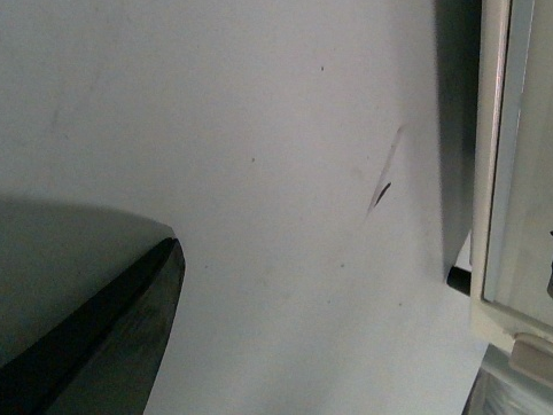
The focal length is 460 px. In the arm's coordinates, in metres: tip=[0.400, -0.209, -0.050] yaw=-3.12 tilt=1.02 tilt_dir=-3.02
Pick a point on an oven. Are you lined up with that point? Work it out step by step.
Oven: at (546, 94)
Going straight down, the gripper lands at: (247, 201)
Gap right in the picture ~ 0.104 m
Gap up in the picture ~ 0.011 m
Picture right, in the arm's axes = (cos(yaw), sin(yaw)) = (cos(-3.12), sin(-3.12)) = (-1.000, -0.022)
Picture up, in the arm's axes = (-sin(yaw), cos(yaw)) = (0.022, -1.000)
Move = gap right * picture right + gap up * picture up = 0.104 * (-1.000, -0.022) + 0.011 * (0.022, -1.000) = (-0.104, -0.013) m
New position = tip + move = (0.400, -0.209) + (-0.104, -0.013) = (0.296, -0.222) m
Distance to move = sqrt((-0.104)**2 + (-0.013)**2) = 0.105 m
Lined up (within 0.02 m)? 0.105 >= 0.02, so no
